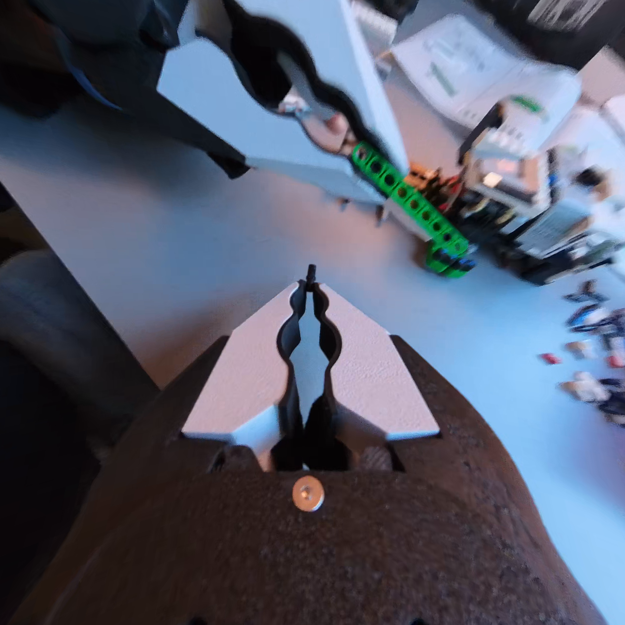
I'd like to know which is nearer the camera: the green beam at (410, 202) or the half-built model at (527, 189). The green beam is closest.
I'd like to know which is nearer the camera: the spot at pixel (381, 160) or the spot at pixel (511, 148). The spot at pixel (381, 160) is closest.
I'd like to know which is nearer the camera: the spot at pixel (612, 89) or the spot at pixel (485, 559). The spot at pixel (485, 559) is closest.
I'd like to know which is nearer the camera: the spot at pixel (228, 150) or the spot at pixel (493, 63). The spot at pixel (228, 150) is closest.
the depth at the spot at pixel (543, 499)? Roughly 174mm.
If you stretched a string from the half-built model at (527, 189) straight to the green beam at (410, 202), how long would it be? Looks like 108mm.
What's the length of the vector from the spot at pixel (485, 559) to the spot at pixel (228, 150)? About 141mm.
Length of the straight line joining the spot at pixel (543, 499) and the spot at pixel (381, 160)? 234mm or so.
